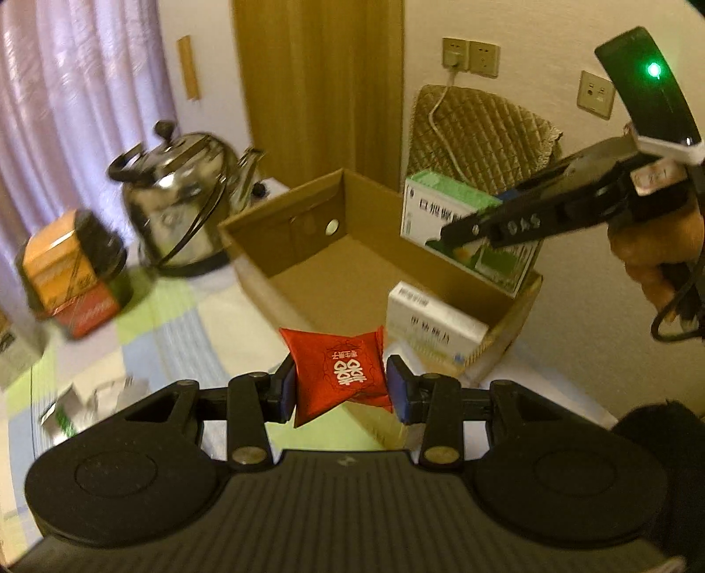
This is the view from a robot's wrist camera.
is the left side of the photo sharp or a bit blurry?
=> a bit blurry
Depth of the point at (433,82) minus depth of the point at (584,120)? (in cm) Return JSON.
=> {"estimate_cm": 26.6}
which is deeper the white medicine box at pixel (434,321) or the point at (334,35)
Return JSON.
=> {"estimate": "point at (334,35)"}
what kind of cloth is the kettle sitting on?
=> a pastel checked tablecloth
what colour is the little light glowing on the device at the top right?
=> the little light is green.
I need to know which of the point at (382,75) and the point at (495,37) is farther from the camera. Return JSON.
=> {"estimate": "point at (382,75)"}
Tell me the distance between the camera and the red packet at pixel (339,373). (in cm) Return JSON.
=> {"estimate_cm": 13.8}
